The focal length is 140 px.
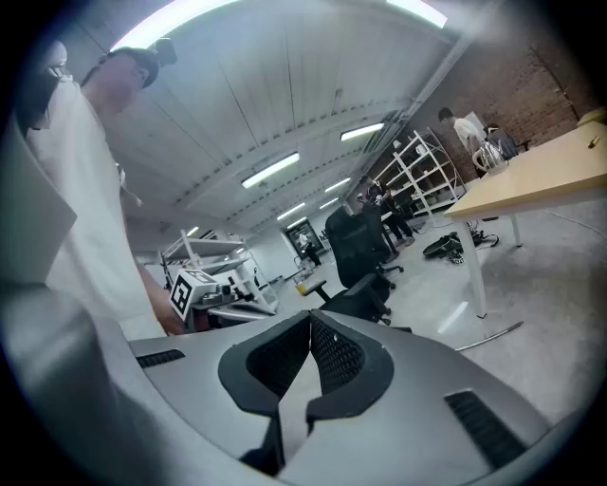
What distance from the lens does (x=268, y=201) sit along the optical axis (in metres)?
3.711

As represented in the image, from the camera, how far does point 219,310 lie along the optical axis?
179mm

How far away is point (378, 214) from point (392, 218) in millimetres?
1041

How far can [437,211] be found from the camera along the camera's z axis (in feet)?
9.042

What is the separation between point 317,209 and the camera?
4745 millimetres

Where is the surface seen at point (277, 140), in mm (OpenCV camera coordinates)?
(-497, -1659, 1937)

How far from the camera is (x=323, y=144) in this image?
2720 millimetres

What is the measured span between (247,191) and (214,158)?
4.164 ft

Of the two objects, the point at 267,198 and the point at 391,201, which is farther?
the point at 267,198

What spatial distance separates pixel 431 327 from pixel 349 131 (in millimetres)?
2978

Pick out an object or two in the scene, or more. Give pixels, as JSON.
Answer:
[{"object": "handle", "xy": [494, 336]}]

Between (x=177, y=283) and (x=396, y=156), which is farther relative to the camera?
(x=396, y=156)

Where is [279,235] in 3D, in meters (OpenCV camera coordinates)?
(-0.979, -0.309, 4.664)

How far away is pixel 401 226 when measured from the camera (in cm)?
222.6

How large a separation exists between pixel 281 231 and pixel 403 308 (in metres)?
4.166

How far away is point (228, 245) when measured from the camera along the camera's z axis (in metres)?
2.501

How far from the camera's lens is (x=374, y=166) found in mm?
4340

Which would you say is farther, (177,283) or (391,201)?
(391,201)
